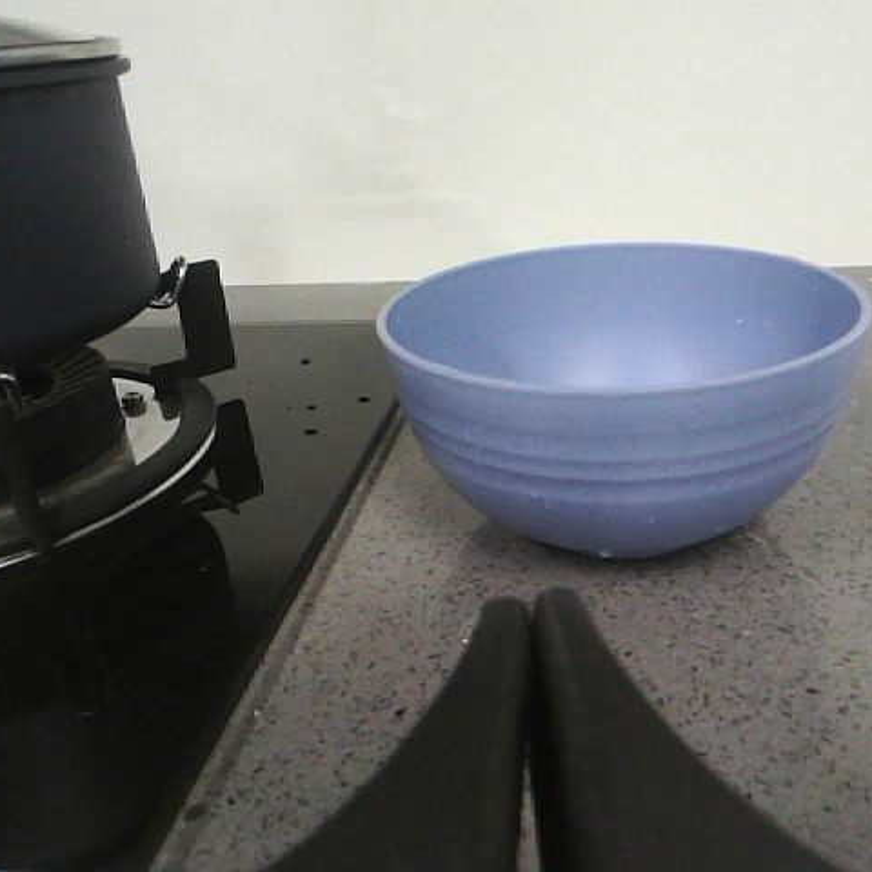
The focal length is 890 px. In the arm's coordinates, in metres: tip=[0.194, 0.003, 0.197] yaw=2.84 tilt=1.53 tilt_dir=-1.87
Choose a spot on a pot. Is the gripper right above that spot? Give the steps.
Pot: at (31, 202)
Spot straight below the gripper: below the image
Error right in the image ≈ -0.144 m
Error up in the image ≈ 0.177 m
Image right, in the arm's axes = (cos(yaw), sin(yaw)) = (cos(2.84), sin(2.84)) = (-0.955, 0.297)
Image up, in the arm's axes = (-sin(yaw), cos(yaw)) = (-0.297, -0.955)
Move = error right × image right + error up × image up = -0.144 × (-0.955, 0.297) + 0.177 × (-0.297, -0.955) = (0.085, -0.212) m
New position = tip + move = (0.194, 0.003) + (0.085, -0.212) = (0.279, -0.209) m
Distance to move = √(0.085² + (-0.212)²) = 0.228 m
Lined up (within 0.02 m)? 0.228 ≥ 0.02, so no
